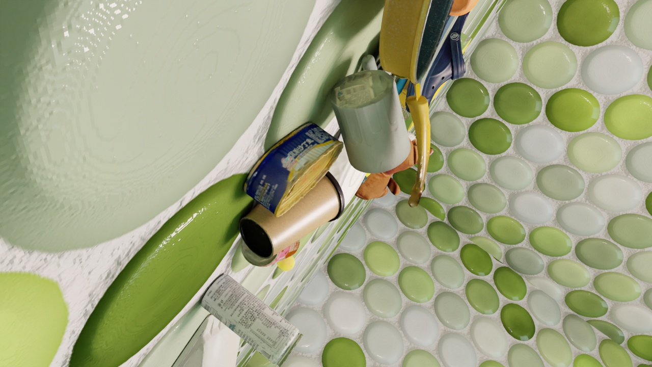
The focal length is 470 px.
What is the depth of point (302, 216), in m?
0.575
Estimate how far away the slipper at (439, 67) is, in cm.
94.1
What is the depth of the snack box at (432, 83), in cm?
109.6
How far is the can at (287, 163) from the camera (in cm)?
55.1
